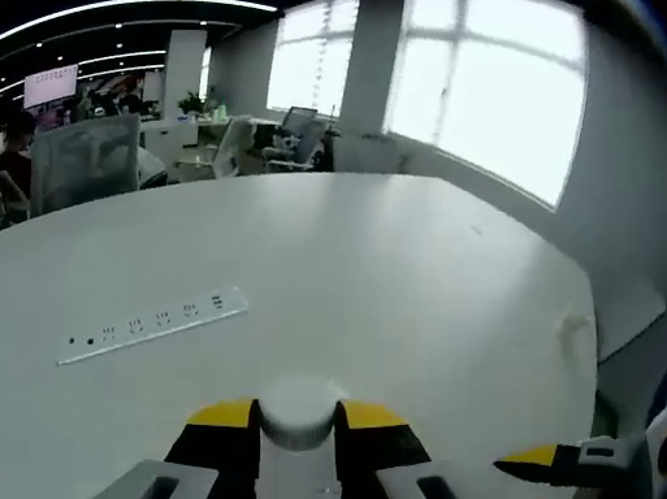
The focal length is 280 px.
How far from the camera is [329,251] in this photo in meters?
0.52

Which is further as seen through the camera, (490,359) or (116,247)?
(116,247)

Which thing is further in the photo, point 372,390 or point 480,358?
point 480,358

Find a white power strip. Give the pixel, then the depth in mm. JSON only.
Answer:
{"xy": [151, 325], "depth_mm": 307}

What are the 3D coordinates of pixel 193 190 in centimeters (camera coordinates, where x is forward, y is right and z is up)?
(70.1, -39.4, 17.4)

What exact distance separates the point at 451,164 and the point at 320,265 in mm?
1880

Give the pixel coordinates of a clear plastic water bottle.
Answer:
[298, 461]

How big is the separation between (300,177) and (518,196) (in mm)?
1564

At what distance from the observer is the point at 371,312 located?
39.6 cm

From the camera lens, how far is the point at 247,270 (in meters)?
0.44

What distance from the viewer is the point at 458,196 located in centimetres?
100.0

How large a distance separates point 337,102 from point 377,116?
2.273 feet

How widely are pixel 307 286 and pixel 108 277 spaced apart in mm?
356

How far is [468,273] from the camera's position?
53.3 cm

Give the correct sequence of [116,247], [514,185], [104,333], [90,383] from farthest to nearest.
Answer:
[514,185] → [116,247] → [104,333] → [90,383]

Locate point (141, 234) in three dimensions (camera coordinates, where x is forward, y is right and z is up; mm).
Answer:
(484, -405, 39)

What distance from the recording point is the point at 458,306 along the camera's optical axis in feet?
1.43

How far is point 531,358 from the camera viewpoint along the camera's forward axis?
0.35 meters

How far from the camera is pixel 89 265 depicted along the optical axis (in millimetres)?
377
